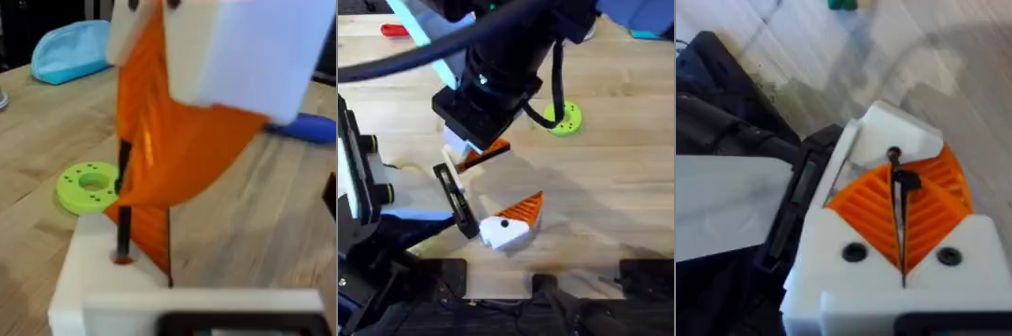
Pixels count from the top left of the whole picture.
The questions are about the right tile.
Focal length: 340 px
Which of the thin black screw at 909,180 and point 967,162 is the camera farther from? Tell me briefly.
Point 967,162 is further away.
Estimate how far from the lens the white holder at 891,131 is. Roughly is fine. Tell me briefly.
It's 8 inches away.
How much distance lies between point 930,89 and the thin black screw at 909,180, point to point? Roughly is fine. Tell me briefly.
~9 inches
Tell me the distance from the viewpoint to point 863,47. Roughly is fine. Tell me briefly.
It's roughly 15 inches from the lens.
